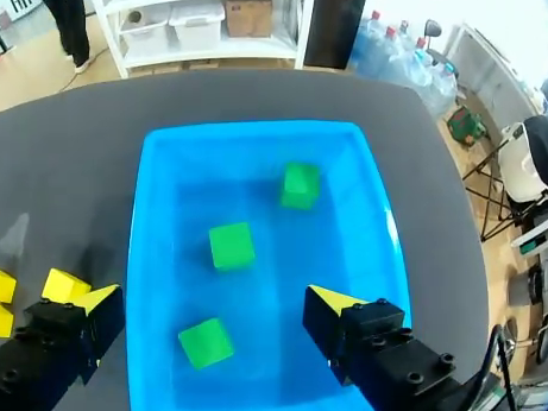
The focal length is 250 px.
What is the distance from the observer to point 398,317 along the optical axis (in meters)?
0.074

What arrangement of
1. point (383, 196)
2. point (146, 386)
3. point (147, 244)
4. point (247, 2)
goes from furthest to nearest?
point (247, 2) > point (383, 196) > point (147, 244) > point (146, 386)

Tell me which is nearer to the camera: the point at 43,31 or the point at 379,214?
the point at 379,214

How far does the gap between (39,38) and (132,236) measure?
3948mm

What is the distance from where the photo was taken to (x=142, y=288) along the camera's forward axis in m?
0.128

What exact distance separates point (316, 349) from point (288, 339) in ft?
0.088

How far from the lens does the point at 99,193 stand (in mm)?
212

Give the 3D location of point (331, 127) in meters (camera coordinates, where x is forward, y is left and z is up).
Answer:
(0.187, -0.046, 0.060)

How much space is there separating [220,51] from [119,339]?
4.779ft

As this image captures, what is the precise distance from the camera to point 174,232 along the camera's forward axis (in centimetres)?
20.2

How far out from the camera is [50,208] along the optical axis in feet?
0.642

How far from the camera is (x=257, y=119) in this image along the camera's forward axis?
10.74 inches

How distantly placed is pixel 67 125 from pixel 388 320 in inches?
15.27

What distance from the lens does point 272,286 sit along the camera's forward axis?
198 mm

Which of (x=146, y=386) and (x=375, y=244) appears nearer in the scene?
(x=146, y=386)

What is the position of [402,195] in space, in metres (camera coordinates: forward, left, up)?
(0.257, -0.146, 0.011)

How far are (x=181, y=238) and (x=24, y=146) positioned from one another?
11.79 inches

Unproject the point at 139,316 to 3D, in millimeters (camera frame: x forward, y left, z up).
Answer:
(118, 73, -65)

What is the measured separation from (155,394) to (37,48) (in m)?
3.640

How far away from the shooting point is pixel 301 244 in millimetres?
215

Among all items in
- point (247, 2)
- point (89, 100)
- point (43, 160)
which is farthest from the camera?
point (247, 2)

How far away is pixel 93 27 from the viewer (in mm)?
1654

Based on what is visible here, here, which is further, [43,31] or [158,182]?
[43,31]
